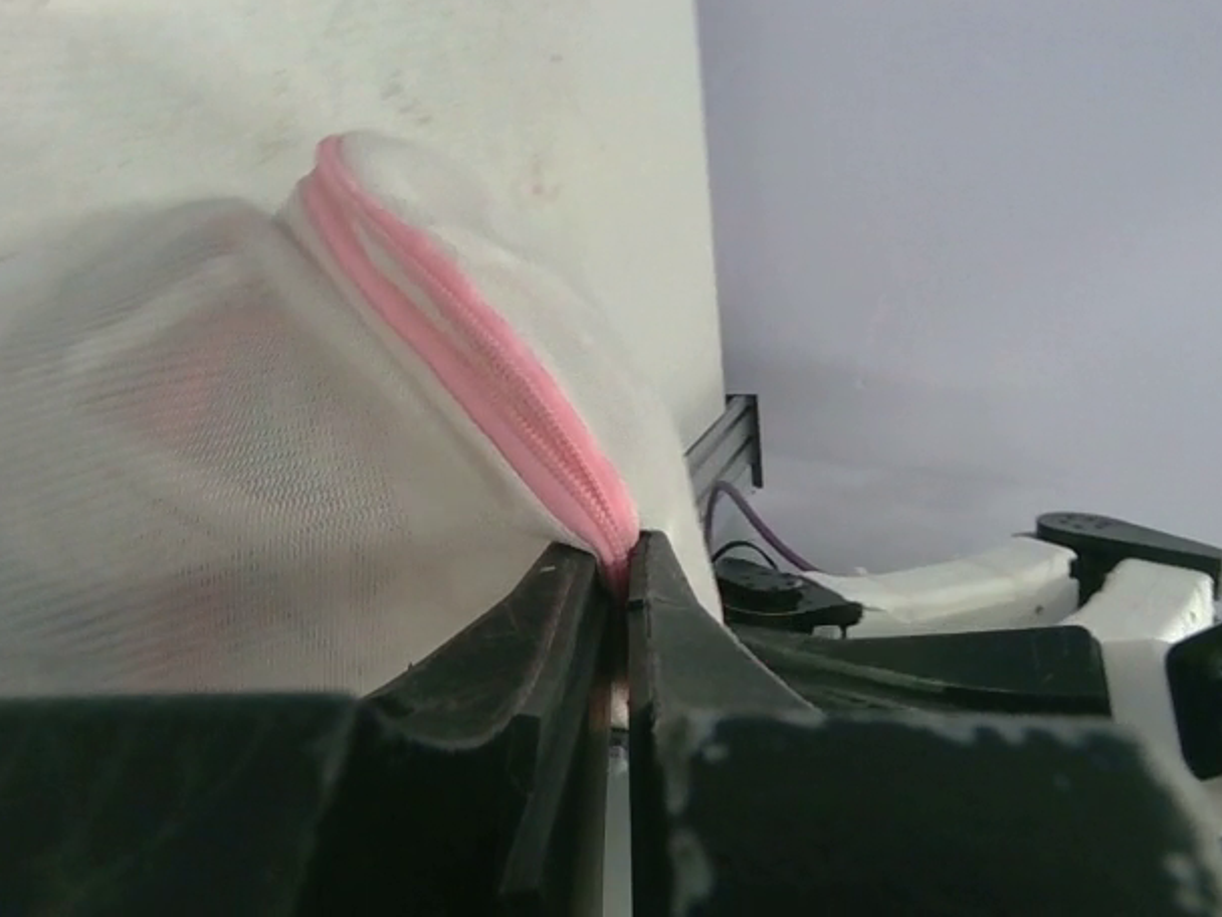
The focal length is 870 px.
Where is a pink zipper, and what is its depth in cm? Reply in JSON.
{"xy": [495, 379], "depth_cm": 14.1}
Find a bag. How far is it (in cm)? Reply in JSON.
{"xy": [260, 429], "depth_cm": 18.6}
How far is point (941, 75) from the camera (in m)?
0.635
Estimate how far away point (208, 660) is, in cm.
18.1
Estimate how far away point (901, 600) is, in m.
0.516
